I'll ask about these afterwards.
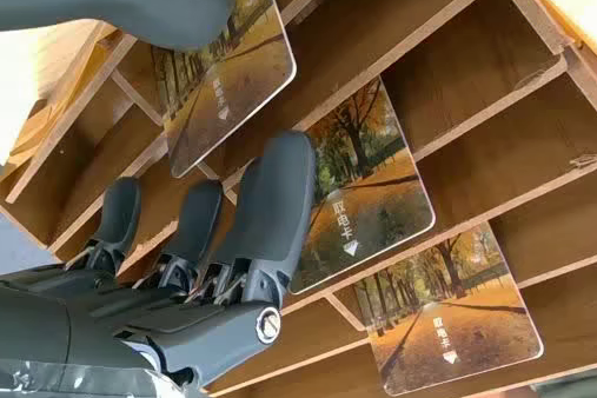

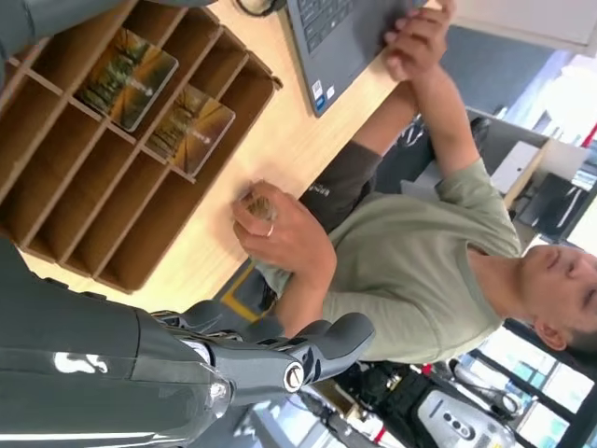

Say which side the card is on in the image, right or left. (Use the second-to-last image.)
right
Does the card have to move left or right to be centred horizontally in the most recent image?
right
